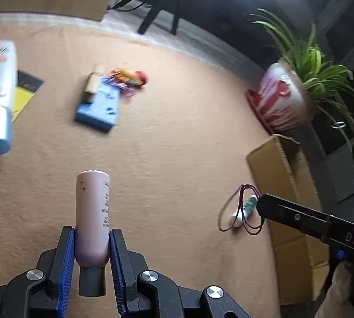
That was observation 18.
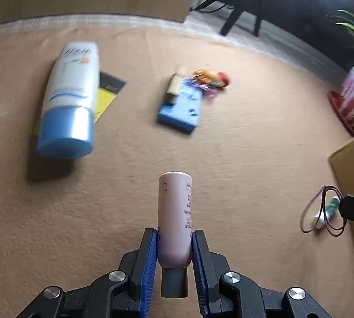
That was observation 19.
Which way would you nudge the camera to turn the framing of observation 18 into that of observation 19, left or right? left
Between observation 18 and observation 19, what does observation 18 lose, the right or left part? left
